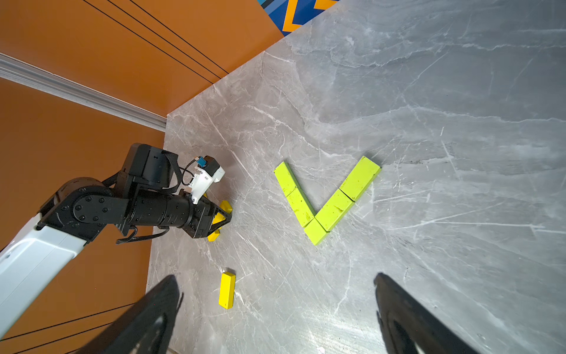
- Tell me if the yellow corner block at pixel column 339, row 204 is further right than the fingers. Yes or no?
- yes
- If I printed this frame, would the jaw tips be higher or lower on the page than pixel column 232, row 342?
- The jaw tips are higher in the frame.
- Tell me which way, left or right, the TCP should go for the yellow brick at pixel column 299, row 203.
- The yellow brick at pixel column 299, row 203? right.
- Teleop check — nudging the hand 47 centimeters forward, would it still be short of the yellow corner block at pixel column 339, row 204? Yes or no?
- no
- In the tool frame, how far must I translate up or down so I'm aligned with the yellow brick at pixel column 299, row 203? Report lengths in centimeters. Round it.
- The TCP, moving up or down in the gripper's frame to center on the yellow brick at pixel column 299, row 203, needs to go 12 centimeters down.
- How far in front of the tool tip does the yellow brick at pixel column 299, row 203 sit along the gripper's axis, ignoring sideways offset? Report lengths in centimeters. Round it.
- 23 centimeters or so.
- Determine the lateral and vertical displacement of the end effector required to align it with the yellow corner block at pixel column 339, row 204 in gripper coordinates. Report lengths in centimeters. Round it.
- Move 10 centimeters to the right and 9 centimeters down.
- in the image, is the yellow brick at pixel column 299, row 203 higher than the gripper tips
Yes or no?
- Yes.
